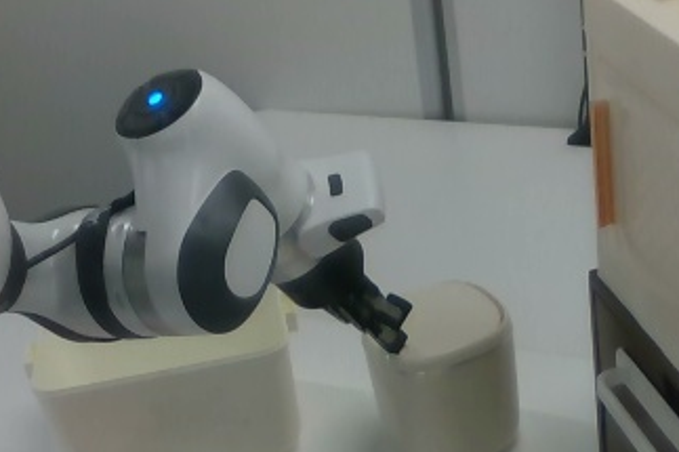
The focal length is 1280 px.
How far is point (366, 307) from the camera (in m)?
1.044
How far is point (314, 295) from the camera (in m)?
1.016
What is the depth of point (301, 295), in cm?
101.8
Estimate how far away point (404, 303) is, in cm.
104.6
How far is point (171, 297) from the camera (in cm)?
85.2
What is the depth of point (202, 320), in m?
0.864
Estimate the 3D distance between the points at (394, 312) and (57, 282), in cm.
28.0
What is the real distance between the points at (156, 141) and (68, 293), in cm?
12.7
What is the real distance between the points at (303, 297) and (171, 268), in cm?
19.0
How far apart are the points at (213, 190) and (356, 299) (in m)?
0.204
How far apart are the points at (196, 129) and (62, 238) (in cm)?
12.8
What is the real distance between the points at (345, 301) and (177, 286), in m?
0.234
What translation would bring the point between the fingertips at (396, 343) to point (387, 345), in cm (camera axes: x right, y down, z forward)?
-0.7, 0.3, -2.0
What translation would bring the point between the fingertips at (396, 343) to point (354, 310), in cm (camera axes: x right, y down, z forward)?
-3.4, -2.4, -8.7
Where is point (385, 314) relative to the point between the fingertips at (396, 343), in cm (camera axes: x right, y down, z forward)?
-0.8, -2.0, -10.0
